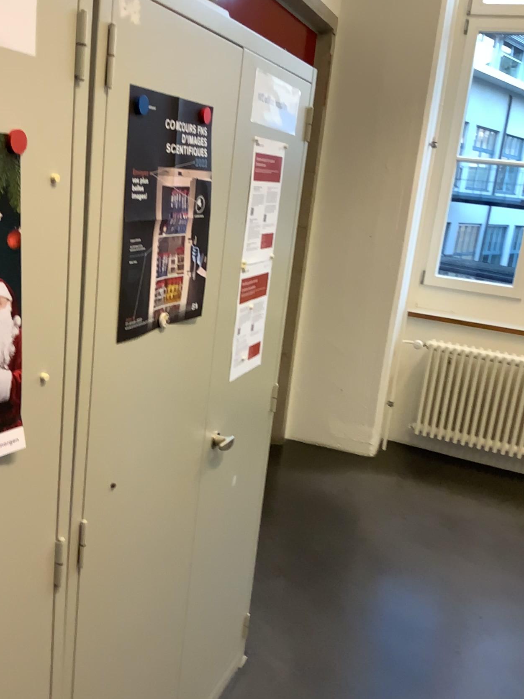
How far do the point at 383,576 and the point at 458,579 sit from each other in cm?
33

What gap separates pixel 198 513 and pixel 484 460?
9.20 ft

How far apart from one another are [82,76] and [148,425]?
0.67m

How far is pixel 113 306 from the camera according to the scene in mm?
1115

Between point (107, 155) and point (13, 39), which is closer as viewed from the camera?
point (13, 39)

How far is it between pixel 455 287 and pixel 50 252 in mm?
3641

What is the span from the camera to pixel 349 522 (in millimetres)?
3277

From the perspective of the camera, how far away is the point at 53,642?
1.16 meters

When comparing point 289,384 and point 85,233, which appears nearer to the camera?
point 85,233

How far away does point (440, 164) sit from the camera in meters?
4.03

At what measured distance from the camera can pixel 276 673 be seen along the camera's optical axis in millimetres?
2243

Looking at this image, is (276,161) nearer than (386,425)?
Yes

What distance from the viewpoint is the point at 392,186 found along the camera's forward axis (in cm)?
372

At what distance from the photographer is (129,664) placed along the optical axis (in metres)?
1.48

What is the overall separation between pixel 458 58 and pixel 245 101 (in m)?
2.96

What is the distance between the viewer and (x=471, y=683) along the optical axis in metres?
2.30

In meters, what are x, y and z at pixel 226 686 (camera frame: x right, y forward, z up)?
(-0.11, 2.16, -1.08)

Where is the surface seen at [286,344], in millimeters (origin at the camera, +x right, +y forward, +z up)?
(145, 3981, 35)

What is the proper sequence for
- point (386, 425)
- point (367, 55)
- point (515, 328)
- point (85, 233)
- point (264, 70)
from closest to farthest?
1. point (85, 233)
2. point (264, 70)
3. point (367, 55)
4. point (515, 328)
5. point (386, 425)

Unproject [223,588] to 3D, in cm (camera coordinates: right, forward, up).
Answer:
(-12, 202, -72)

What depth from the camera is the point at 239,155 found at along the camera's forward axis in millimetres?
1494

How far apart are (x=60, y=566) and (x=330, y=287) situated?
303 cm

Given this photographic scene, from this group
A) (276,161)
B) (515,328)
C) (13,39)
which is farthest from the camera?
(515,328)
